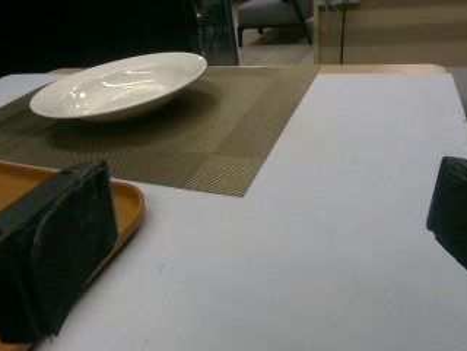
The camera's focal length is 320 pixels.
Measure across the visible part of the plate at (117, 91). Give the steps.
True span: about 19.2 cm
Edges: (34, 112), (202, 69)
Apparent span = sqrt((202 - 34)^2 + (112 - 69)^2) = 173 px
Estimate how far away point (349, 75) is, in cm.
40.7
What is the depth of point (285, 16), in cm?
316.1
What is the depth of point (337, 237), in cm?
18.5
